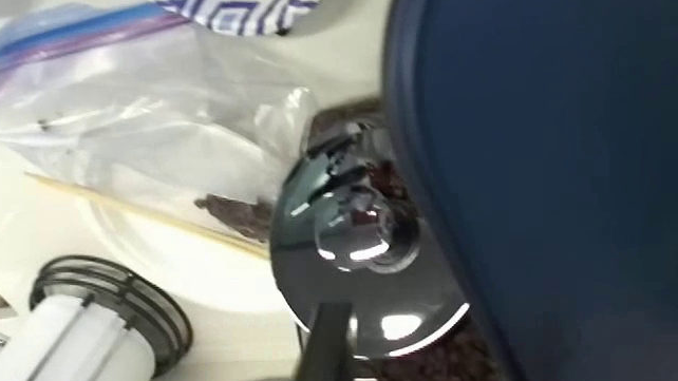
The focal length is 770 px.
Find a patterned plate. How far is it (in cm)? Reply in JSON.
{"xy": [245, 2], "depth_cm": 47.5}
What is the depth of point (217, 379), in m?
0.819
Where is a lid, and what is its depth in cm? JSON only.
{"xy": [358, 255], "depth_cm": 38.7}
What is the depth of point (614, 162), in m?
0.192
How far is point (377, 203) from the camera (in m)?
0.390
